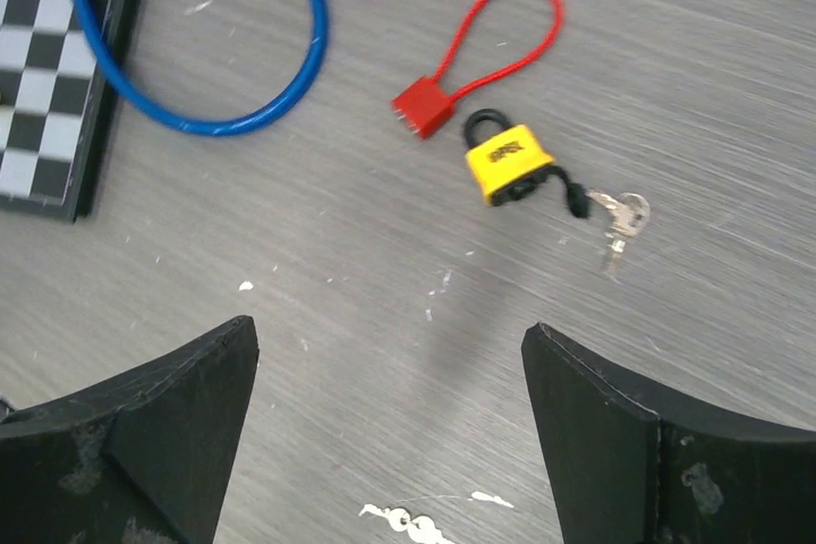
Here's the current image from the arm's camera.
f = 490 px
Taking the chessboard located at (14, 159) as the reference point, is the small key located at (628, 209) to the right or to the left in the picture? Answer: right
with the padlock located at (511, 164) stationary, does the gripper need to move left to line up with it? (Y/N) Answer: N
